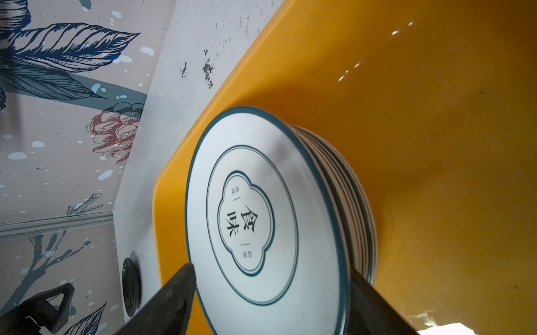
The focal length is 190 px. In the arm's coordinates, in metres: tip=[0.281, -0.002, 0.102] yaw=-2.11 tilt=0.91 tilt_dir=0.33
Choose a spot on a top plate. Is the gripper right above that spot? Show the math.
Top plate: pixel (267, 251)
Spot straight below the gripper: (296, 256)
Gap right in the picture ≈ -0.027 m
Gap up in the picture ≈ -0.005 m (as if seen from straight overhead; perspective puts the point's pixel above the landing spot)
Picture right, in the arm's axes = (cos(yaw), sin(yaw)) = (cos(-2.11), sin(-2.11)) = (-0.513, -0.858)
Picture up, in the arm's axes = (-sin(yaw), cos(yaw)) = (0.858, -0.513)
Move = gap right × picture right + gap up × picture up = -0.027 × (-0.513, -0.858) + (-0.005) × (0.858, -0.513) = (0.010, 0.026) m
Goal = tip + move = (0.281, -0.002) + (0.010, 0.026) = (0.291, 0.024) m
Distance to move = √(0.010² + 0.026²) = 0.028 m
Lined up (within 0.02 m)? 0.028 ≥ 0.02, so no
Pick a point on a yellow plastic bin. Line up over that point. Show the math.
Yellow plastic bin: pixel (409, 80)
Spot straight below the gripper: (296, 256)
Gap right in the picture ≈ 0.052 m
Gap up in the picture ≈ 0.106 m
Picture right, in the arm's axes = (cos(yaw), sin(yaw)) = (cos(-2.11), sin(-2.11)) = (-0.513, -0.858)
Picture up, in the arm's axes = (-sin(yaw), cos(yaw)) = (0.858, -0.513)
Move = gap right × picture right + gap up × picture up = 0.052 × (-0.513, -0.858) + 0.106 × (0.858, -0.513) = (0.064, -0.099) m
Goal = tip + move = (0.281, -0.002) + (0.064, -0.099) = (0.345, -0.101) m
Distance to move = √(0.064² + (-0.099)²) = 0.118 m
Already lined up (within 0.02 m)? 0.118 ≥ 0.02, so no
